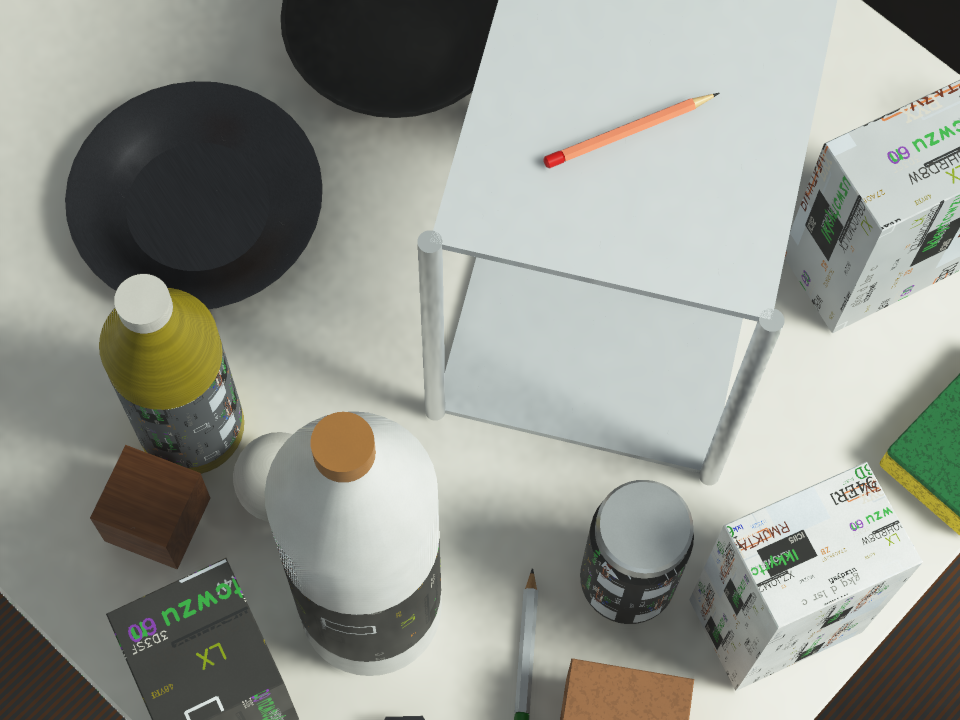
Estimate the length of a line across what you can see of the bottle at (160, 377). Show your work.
True size ≈ 6.6 cm
Edge pixels: (119, 397), (223, 348)
Size in pixels = sqrt((223 - 119)^2 + (397 - 348)^2) = 115 px
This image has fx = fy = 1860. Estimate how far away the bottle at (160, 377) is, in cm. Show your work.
Depth = focal length * true size / size in pixels = 1860 * 6.6 / 115 = 106.7 cm
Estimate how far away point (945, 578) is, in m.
1.928
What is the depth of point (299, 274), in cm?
124.4
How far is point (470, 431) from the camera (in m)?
1.204
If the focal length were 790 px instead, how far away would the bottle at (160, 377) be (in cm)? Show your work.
Depth = focal length * true size / size in pixels = 790 * 6.6 / 115 = 45.3 cm
